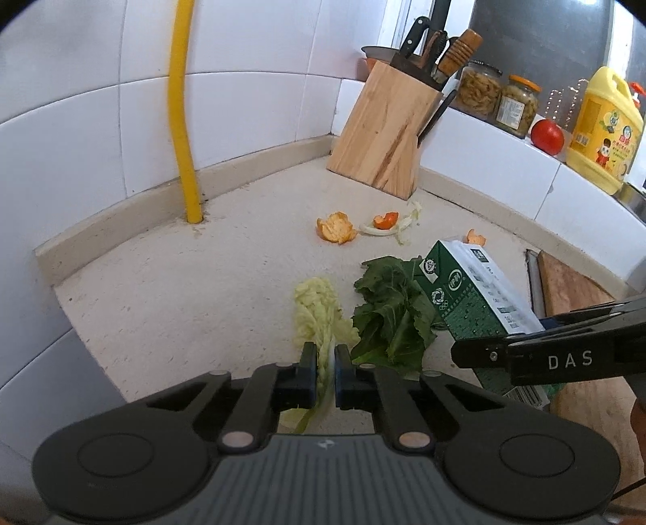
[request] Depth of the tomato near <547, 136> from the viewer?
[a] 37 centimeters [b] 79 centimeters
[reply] a
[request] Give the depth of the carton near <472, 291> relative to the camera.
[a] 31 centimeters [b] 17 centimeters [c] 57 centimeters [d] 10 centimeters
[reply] b
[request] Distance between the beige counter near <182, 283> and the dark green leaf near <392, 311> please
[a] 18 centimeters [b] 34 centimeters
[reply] a
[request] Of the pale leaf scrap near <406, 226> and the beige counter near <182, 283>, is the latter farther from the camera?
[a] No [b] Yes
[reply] a
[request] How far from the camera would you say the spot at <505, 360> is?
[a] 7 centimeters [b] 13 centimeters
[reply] b
